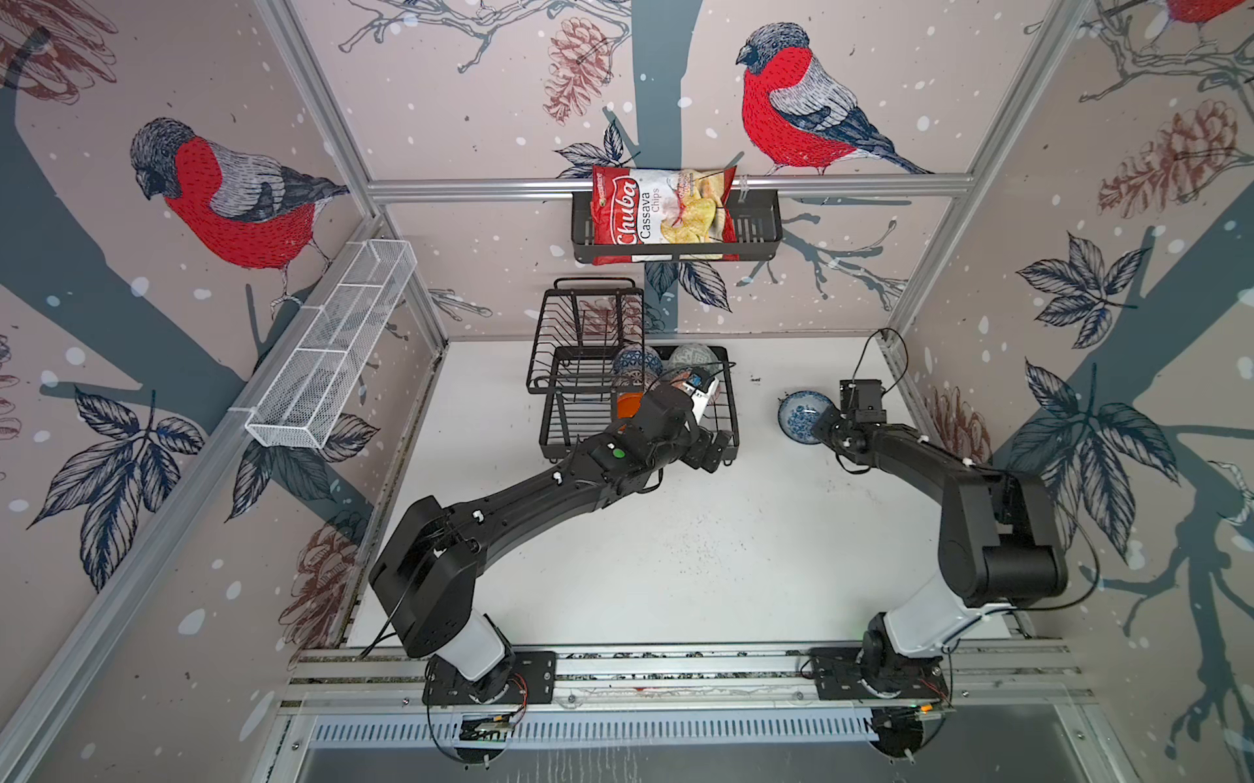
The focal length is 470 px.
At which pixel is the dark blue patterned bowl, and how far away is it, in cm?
(638, 362), 114.0 cm
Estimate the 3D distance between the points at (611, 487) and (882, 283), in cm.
95.8
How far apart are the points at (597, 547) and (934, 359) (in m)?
0.882
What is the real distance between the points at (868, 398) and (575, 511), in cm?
50.9
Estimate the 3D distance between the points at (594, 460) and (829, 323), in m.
0.924
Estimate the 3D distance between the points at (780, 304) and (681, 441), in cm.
68.8
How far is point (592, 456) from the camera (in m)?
0.580
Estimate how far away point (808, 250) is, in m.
1.117
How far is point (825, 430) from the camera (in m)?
0.892
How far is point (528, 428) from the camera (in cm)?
107.6
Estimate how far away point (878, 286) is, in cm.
119.3
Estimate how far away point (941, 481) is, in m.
0.517
